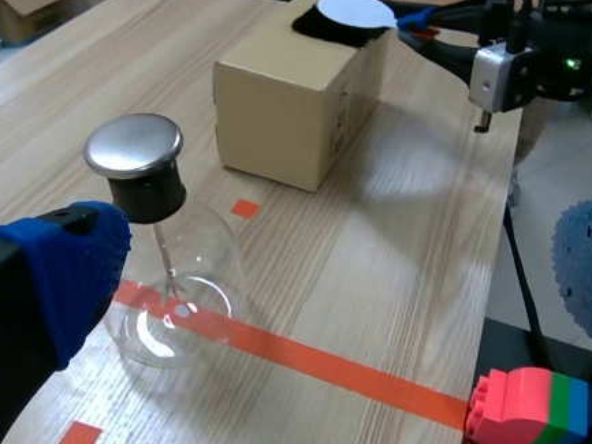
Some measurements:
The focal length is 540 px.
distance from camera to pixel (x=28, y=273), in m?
Roughly 0.086 m from the viewpoint.
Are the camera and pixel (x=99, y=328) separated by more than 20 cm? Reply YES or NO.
YES
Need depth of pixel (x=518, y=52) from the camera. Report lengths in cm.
About 36.6 cm from the camera.
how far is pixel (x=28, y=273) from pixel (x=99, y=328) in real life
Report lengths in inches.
Around 12.0 in.
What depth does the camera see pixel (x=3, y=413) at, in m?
The camera is 0.082 m from pixel (x=3, y=413).
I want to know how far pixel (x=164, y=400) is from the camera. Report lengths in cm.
Pixel (x=164, y=400) sits about 33.4 cm away.
